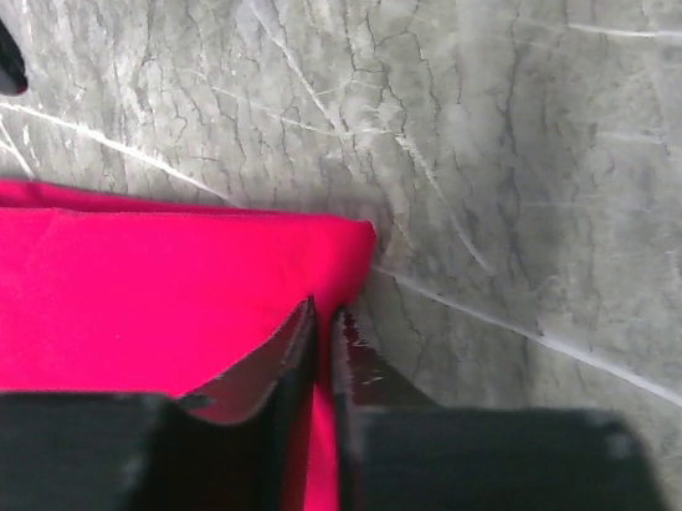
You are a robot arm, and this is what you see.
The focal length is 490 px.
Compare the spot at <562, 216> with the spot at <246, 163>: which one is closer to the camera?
spot at <562, 216>
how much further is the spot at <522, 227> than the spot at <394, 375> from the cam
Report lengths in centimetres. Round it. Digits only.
4
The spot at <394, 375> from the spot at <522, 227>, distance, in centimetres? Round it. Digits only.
6
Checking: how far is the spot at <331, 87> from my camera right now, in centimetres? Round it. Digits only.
15
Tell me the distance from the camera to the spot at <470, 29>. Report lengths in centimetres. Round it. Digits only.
13
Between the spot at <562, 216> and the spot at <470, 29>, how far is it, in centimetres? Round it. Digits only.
5
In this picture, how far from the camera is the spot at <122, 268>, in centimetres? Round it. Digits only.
18
